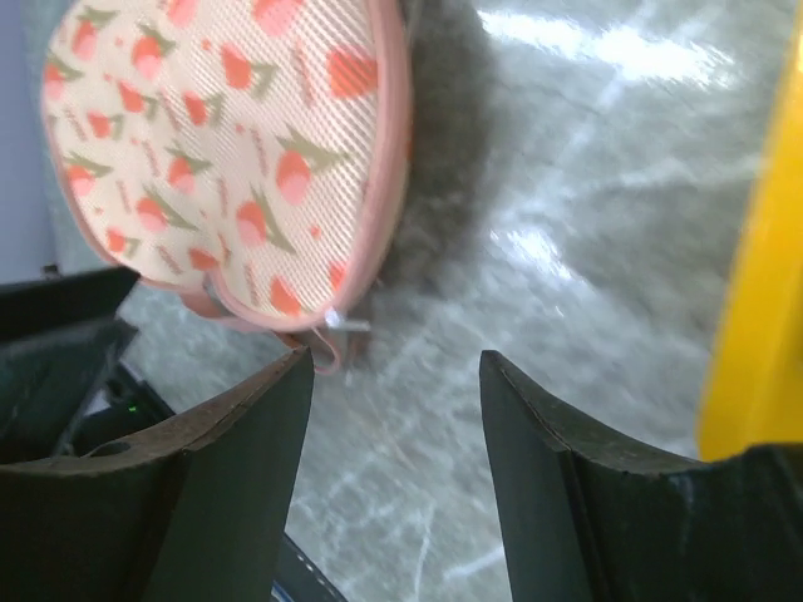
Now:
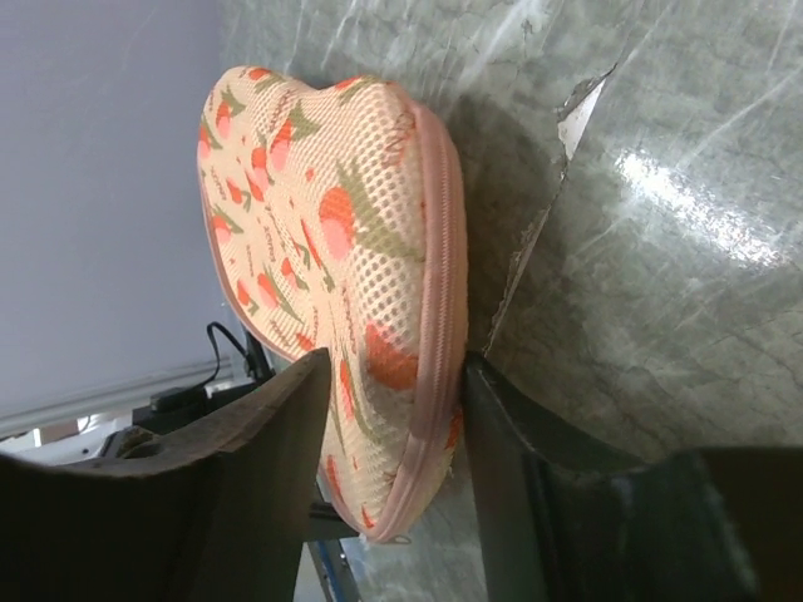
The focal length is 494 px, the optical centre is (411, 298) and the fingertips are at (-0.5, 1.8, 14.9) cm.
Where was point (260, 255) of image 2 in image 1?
[138, 179]
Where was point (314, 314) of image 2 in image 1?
[220, 188]
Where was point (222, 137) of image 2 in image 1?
[83, 60]
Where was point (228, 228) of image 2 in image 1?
[91, 175]
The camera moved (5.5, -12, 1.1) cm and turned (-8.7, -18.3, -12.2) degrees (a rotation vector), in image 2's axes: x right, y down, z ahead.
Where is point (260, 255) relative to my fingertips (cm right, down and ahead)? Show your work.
Match in image 1: (138, 179)
Lens distortion: small
Without the rotation = (138, 179) rotated by (8.7, 18.3, 12.2) degrees = (345, 76)
Shift in y = 76 - 255 = -179 px
Pixels from centre = 76 - 298 = -222 px
Depth = (focal length * move down - pixels from centre * move ahead) / shift = (494 * (-12) - (-222) * 1.1) / (-179) = (-5928 - (-244.2)) / (-179) = -5683.8 / (-179) = 31.8 cm
Right of the camera = (x - centre x) * depth / focal length = (260 - 411) * 31.8 / 494 = -9.7 cm
Down from the camera = (y - centre y) * depth / focal length = (255 - 298) * 31.8 / 494 = -2.8 cm
Offset = (right, down, depth) - fingertips = (-9.7, -2.8, 31.8) - (-0.5, 1.8, 14.9) = (-9.2, -4.6, 16.9) cm
Between the fingers? no
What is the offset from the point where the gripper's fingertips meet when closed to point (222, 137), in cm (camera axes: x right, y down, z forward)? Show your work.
Match in image 1: (83, 60)
Lens distortion: small
Without the rotation = (83, 60) rotated by (8.7, 18.3, 12.2) degrees = (316, -48)
Shift in y = -48 - 137 = -185 px
Pixels from centre = -48 - 298 = -346 px
Depth = (focal length * move down - pixels from centre * move ahead) / shift = (494 * (-12) - (-346) * 1.1) / (-185) = (-5928 - (-380.6)) / (-185) = -5547.4 / (-185) = 30.0 cm
Right of the camera ≈ -11.6 cm
Down from the camera ≈ -9.9 cm
Offset = (right, down, depth) - fingertips = (-11.6, -9.9, 30.0) - (-0.5, 1.8, 14.9) = (-11.1, -11.7, 15.1) cm
Between the fingers? no
